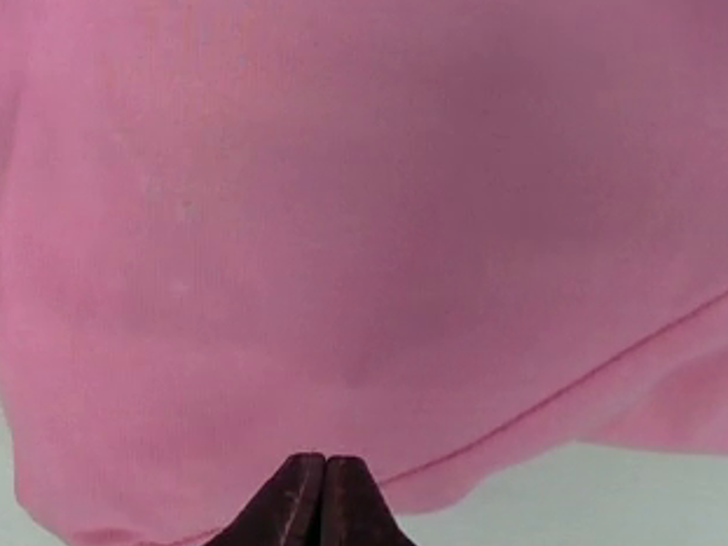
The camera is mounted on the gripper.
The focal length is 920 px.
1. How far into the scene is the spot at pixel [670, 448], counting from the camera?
0.206m
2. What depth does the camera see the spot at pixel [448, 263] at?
0.182m
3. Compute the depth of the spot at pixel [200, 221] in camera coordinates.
0.178m
